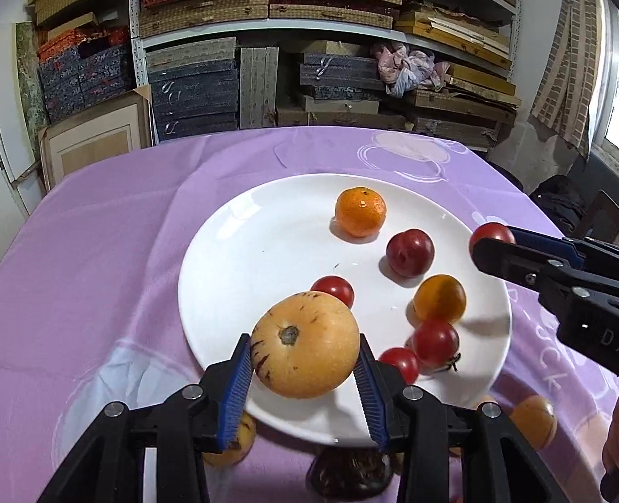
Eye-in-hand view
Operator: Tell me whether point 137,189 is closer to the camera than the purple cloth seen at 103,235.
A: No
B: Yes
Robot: A: No
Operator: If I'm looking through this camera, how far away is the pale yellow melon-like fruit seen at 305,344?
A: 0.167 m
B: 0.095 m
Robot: B: 0.095 m
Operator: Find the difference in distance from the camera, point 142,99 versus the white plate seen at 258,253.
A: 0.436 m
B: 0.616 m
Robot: B: 0.616 m
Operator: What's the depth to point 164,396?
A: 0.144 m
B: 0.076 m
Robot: A: 0.144 m
